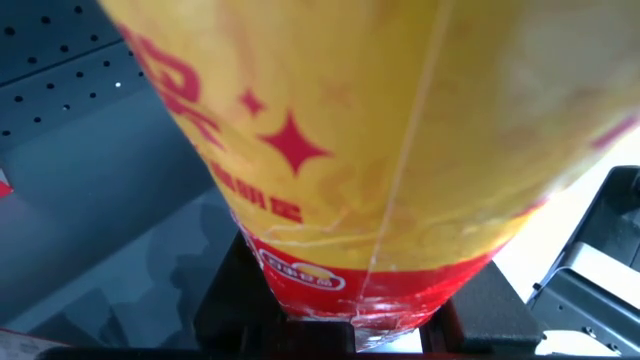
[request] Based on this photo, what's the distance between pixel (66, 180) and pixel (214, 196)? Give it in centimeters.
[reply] 12.1 cm
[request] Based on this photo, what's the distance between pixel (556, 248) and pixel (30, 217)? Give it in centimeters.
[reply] 64.6 cm
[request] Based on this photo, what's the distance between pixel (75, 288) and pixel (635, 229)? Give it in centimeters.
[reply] 70.9 cm
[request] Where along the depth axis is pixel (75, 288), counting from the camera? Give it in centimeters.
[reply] 22.1 cm
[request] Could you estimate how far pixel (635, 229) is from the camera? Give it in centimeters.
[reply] 49.5 cm
